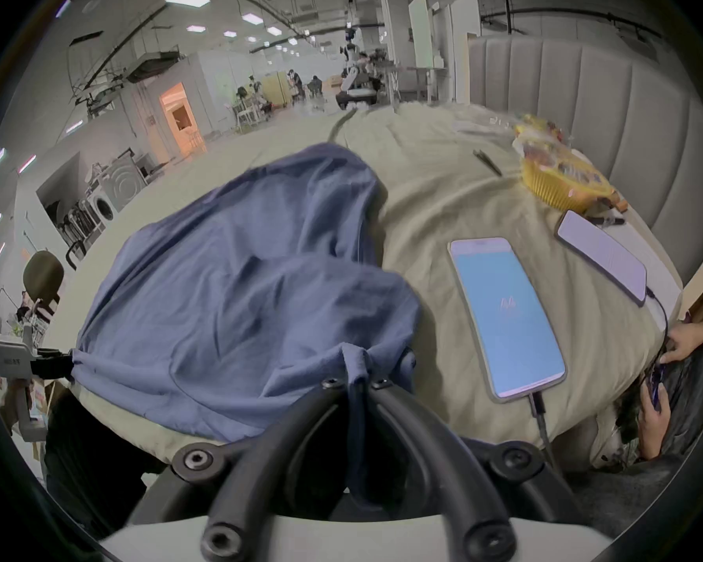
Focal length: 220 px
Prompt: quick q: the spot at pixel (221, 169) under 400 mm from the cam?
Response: No.

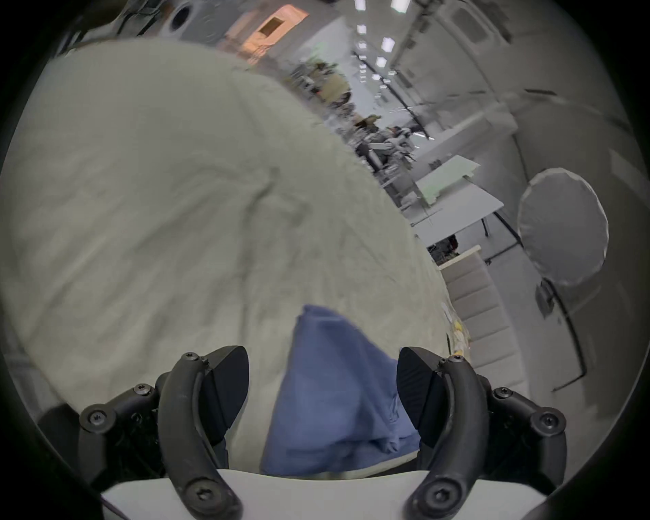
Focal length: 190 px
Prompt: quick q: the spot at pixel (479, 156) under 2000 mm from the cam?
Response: No.

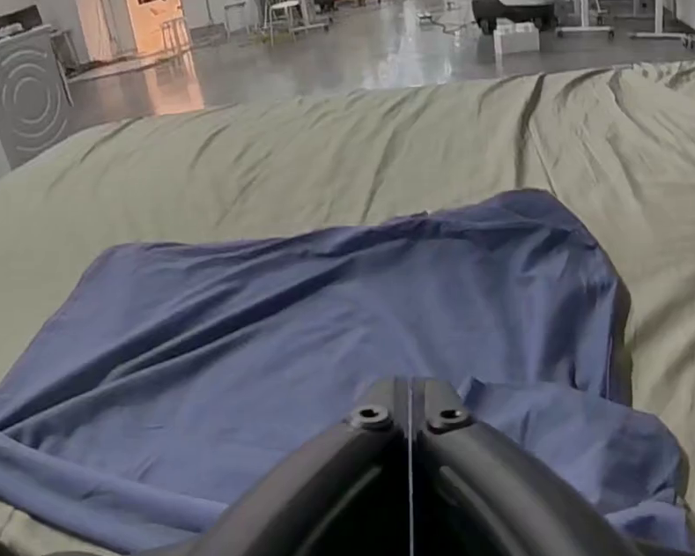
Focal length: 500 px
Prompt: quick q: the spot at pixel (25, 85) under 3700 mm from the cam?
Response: Yes.

